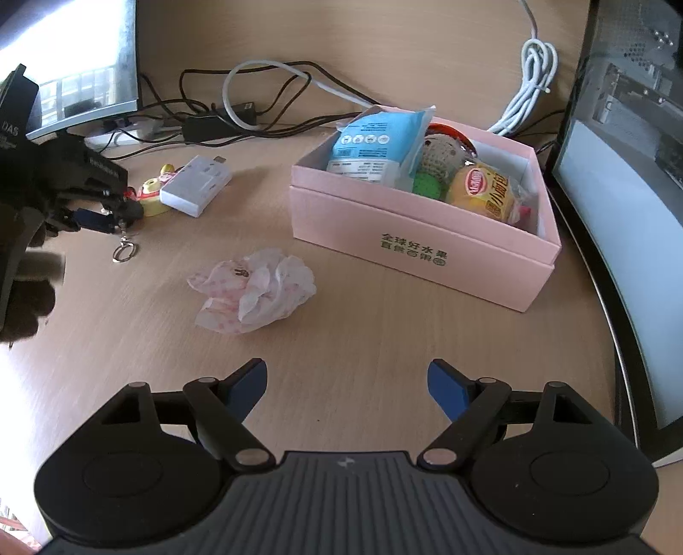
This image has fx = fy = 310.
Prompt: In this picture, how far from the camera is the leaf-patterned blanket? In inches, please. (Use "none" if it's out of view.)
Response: none

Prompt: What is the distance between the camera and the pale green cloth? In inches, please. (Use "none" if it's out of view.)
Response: none

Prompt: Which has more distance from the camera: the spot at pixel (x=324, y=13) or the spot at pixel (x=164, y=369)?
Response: That would be the spot at pixel (x=324, y=13).

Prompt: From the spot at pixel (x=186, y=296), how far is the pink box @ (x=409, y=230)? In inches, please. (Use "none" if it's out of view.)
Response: approx 6.8 inches

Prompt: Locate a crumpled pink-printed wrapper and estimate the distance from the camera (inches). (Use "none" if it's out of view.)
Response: (x=255, y=290), 7.5 inches

